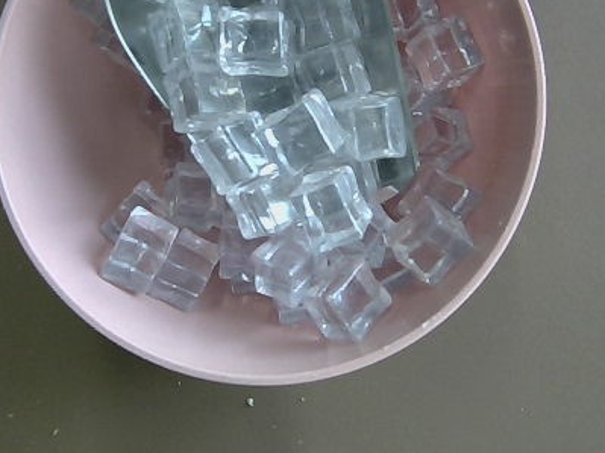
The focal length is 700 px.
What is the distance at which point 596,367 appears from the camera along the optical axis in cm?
33.6

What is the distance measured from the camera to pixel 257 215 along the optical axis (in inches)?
10.33

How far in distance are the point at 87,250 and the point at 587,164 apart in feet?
0.76

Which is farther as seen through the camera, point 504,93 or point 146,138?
point 146,138

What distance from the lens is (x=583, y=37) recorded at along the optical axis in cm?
33.0

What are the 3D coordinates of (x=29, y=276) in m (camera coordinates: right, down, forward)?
(-0.137, 0.025, 0.356)

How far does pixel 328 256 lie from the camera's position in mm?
261

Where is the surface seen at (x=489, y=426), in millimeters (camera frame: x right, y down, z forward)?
(89, 95, 341)

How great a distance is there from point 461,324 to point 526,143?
0.12 meters

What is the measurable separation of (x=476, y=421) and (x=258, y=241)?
0.482 feet

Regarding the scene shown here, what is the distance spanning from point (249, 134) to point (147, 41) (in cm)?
5.3

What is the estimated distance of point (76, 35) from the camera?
0.28 meters

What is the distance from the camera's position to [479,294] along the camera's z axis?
339mm

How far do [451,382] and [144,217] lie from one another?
0.546ft

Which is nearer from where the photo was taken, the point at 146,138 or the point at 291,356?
the point at 291,356

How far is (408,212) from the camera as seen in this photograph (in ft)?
0.88

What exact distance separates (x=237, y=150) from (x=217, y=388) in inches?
5.66

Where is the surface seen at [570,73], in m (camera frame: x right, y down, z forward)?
(0.129, -0.073, 0.331)

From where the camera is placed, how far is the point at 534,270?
13.25 inches

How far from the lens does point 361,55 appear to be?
253mm

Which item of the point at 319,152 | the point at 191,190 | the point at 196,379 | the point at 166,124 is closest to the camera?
the point at 319,152

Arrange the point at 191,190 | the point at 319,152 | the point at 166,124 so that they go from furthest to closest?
the point at 166,124 → the point at 191,190 → the point at 319,152

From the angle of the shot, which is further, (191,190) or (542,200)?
(542,200)
